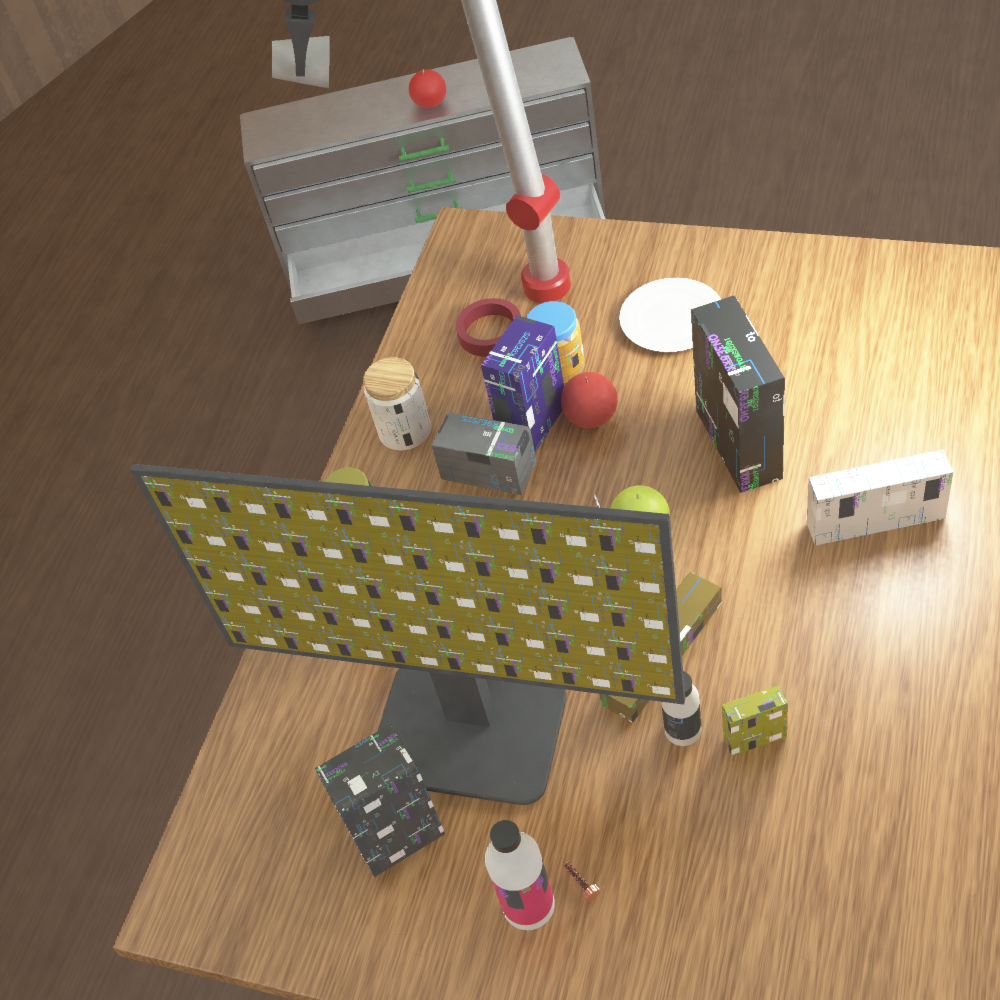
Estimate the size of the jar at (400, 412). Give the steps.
Physical size ≈ 13.3 cm
Opposite edges: (382, 359), (412, 447)
Apparent size = sqrt((412 - 382)^2 + (447 - 359)^2) = 93 px
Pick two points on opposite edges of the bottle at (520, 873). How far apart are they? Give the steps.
Physical size ≈ 5.6 cm
Opposite edges: (492, 883), (544, 866)
Apparent size = sqrt((544 - 492)^2 + (883 - 866)^2) = 55 px
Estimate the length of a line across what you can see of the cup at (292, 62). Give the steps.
Physical size ≈ 8.1 cm
Opposite edges: (272, 62), (328, 62)
Apparent size = 328 - 272 = 56 px
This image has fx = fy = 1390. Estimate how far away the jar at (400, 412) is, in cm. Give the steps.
Depth = focal length * physical size / apparent size = 1390 * 13.3 / 93 = 198.8 cm
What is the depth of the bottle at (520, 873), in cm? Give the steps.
Depth = focal length * physical size / apparent size = 1390 * 5.6 / 55 = 141.5 cm
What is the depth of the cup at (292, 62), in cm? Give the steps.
Depth = focal length * physical size / apparent size = 1390 * 8.1 / 56 = 201.1 cm
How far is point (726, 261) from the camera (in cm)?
212.4
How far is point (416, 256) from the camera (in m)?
3.021
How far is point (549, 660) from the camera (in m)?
1.497
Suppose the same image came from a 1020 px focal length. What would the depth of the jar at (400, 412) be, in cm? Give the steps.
Depth = focal length * physical size / apparent size = 1020 * 13.3 / 93 = 145.9 cm
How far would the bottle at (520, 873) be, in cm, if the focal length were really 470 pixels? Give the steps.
Depth = focal length * physical size / apparent size = 470 * 5.6 / 55 = 47.9 cm
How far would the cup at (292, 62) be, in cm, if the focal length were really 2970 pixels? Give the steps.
Depth = focal length * physical size / apparent size = 2970 * 8.1 / 56 = 429.6 cm
